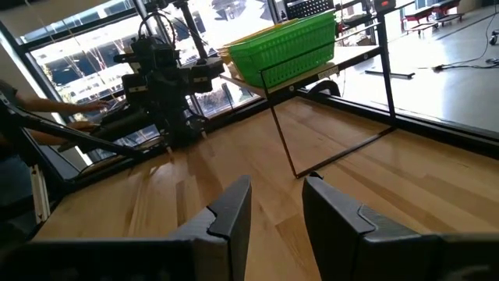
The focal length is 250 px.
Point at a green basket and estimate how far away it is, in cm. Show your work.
Location: (284, 42)
Edges: (279, 27), (299, 74)
Span in pixels = sqrt((299 - 279)^2 + (74 - 27)^2) = 51 px
Real span ≈ 7.1 cm
Distance = focal length * real span / span in pixels = 250 * 7.1 / 51 = 34.8 cm
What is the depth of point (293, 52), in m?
0.36
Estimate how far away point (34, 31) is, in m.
2.63
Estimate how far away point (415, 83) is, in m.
2.73
